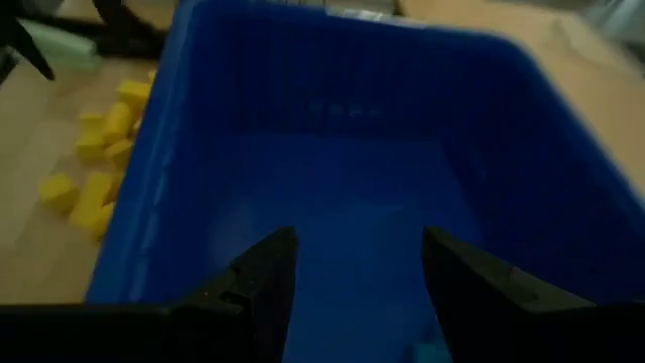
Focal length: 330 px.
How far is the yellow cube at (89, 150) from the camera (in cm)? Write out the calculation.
Actual size ≈ 4.1 cm
Endpoints: (89, 131), (89, 161)
Size in the image = 161 - 131 = 30 px
Distance from the camera = focal length · actual size / size in the image = 330 · 4.1 / 30 = 45.1 cm
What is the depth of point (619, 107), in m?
0.844
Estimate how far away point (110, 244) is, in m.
0.188
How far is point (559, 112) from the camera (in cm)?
37.6
